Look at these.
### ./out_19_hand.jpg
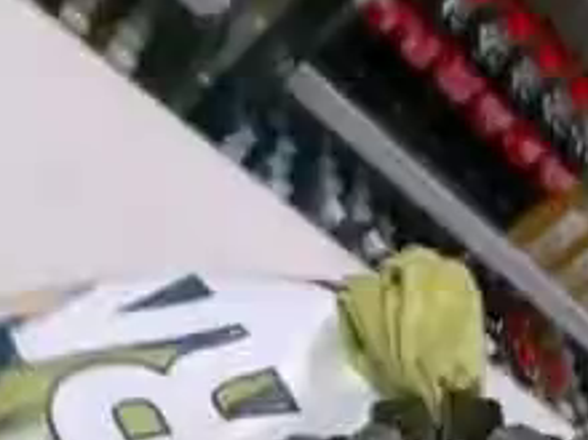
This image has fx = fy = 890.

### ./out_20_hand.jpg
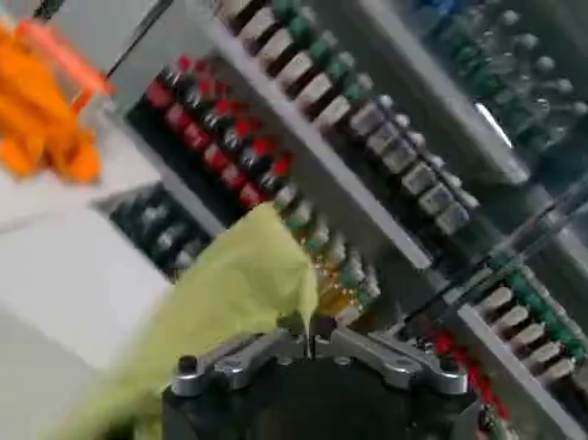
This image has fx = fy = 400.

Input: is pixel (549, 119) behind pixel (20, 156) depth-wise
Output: yes
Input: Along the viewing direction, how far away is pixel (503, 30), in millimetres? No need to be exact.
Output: 1056
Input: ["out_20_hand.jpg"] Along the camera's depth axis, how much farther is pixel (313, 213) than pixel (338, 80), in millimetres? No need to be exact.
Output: 171
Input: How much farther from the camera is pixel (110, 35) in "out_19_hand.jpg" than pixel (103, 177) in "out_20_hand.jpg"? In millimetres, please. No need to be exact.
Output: 510
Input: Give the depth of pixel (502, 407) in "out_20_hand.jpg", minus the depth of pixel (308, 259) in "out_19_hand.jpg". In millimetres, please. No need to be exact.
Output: 627
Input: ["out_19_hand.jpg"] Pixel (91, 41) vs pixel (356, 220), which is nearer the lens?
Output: pixel (91, 41)
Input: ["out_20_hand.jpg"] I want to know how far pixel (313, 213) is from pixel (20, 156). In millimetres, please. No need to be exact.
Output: 843
